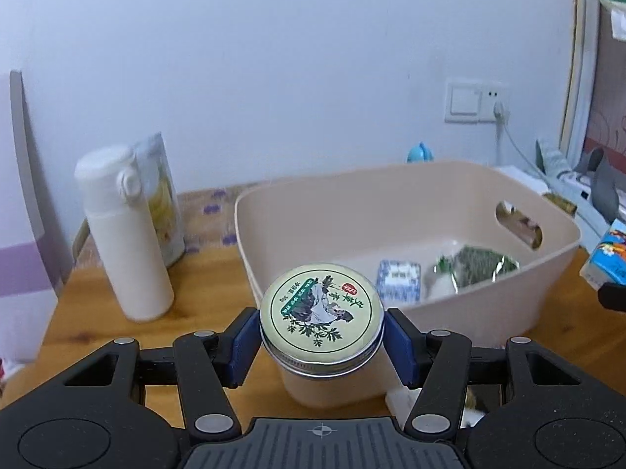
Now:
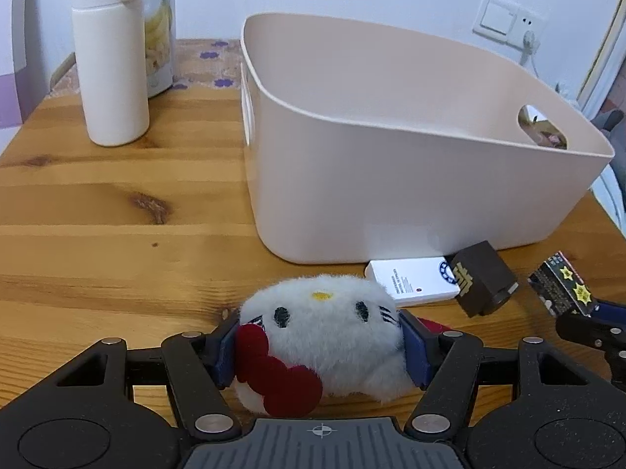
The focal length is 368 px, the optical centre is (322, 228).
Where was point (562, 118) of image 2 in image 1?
[533, 208]
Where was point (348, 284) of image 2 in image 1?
hidden
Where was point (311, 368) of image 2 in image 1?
out of view
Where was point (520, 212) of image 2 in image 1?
[501, 320]
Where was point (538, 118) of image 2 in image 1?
[514, 209]
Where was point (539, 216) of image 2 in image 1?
[521, 314]
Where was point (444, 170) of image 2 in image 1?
[419, 324]
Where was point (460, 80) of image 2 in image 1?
[436, 195]
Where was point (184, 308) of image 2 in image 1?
hidden
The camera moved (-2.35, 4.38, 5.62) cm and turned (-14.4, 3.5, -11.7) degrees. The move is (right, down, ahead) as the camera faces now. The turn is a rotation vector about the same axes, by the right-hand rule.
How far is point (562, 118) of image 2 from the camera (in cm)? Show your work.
Match in image 1: (533, 208)
Lens distortion: too large to triangulate
Estimated depth ≈ 29.3 cm
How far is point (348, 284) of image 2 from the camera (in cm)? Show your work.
Match in image 1: hidden, so can't triangulate
Estimated depth ≈ 13.4 cm
